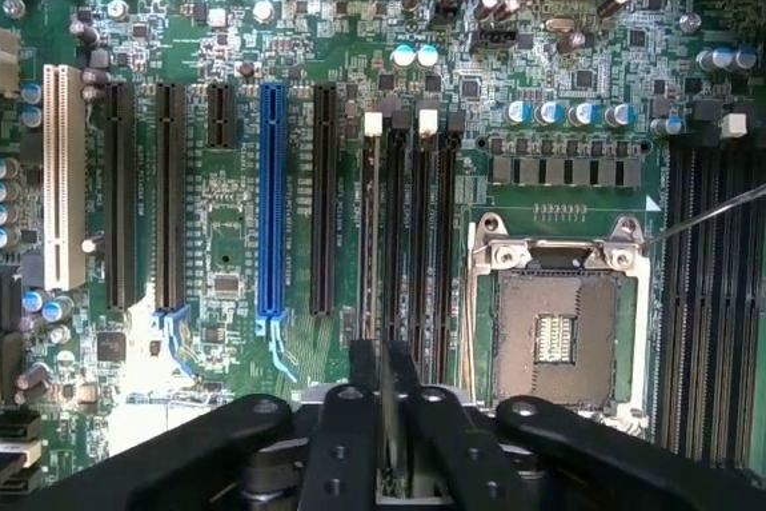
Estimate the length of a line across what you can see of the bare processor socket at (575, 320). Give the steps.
Physical span: about 7.0 cm
Opposite edges: (479, 320), (649, 321)
Span in the image = sqrt((649 - 479)^2 + (321 - 320)^2) = 170 px
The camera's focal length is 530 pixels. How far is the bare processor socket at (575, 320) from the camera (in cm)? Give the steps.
Distance = focal length * physical span / span in the image = 530 * 7.0 / 170 = 21.8 cm
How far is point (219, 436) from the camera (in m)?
0.089
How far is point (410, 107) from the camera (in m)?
0.209
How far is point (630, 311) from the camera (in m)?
0.213
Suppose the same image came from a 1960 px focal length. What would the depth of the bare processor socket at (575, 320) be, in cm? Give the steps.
Distance = focal length * physical span / span in the image = 1960 * 7.0 / 170 = 80.7 cm
